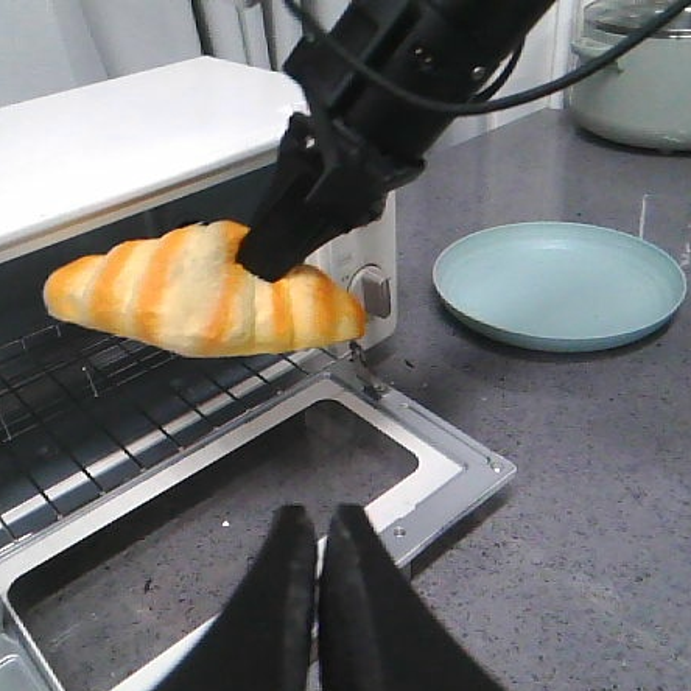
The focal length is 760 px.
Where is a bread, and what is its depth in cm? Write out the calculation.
Location: (203, 290)
Endpoints: (44, 289), (347, 289)
Size in pixels = 347 - 44 = 303 px
Physical size ≈ 15.3 cm
Distance = focal length · physical size / size in pixels = 760 · 15.3 / 303 = 38.4 cm
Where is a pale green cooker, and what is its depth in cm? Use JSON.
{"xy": [685, 70], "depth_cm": 82.7}
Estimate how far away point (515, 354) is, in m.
0.58
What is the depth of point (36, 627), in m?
0.41
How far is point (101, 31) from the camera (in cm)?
65.6
